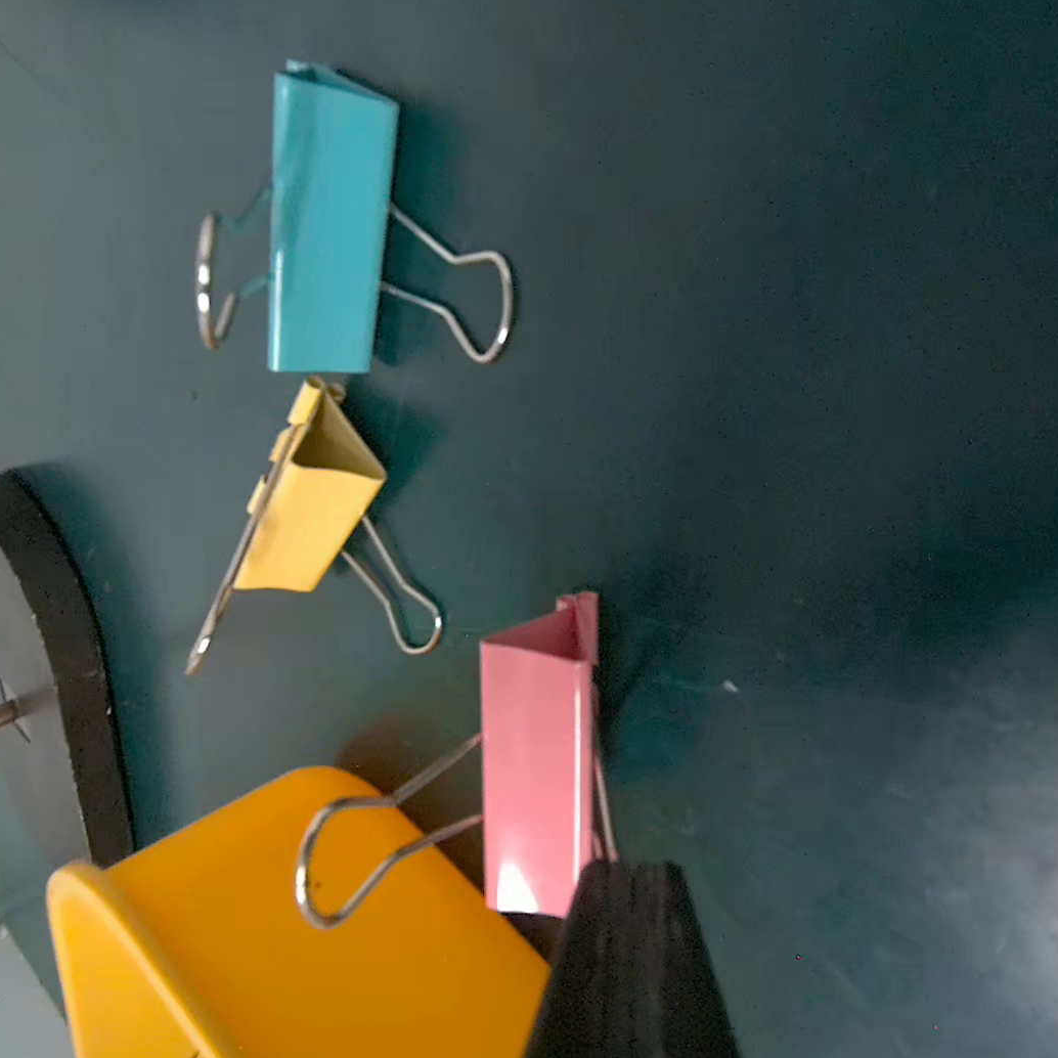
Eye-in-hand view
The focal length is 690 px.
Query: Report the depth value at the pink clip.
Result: 11.8 cm
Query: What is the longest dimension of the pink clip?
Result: 5.1 cm
